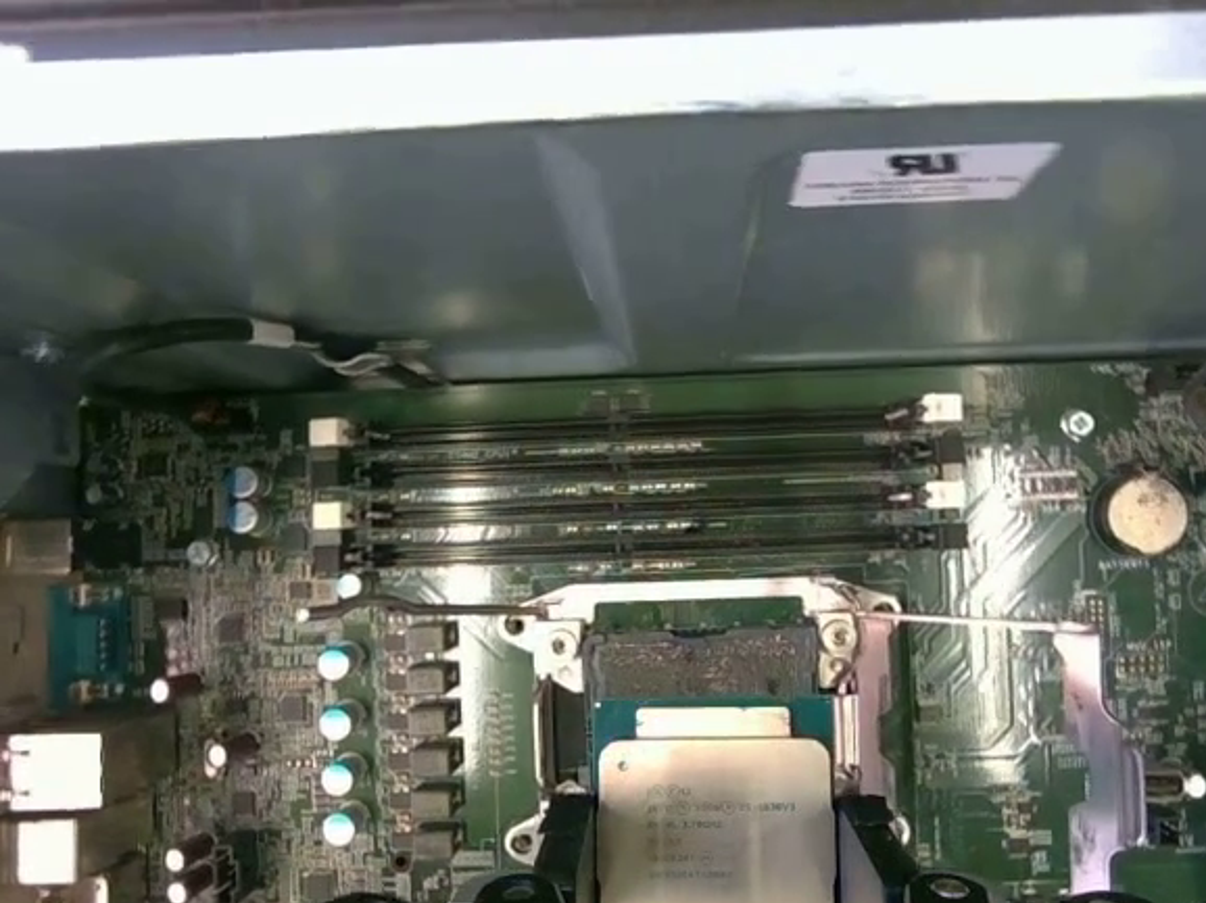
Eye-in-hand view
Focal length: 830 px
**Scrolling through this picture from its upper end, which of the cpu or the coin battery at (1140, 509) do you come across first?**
the coin battery

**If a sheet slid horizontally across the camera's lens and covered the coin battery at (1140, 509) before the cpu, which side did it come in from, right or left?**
right

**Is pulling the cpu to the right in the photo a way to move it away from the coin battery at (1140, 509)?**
no

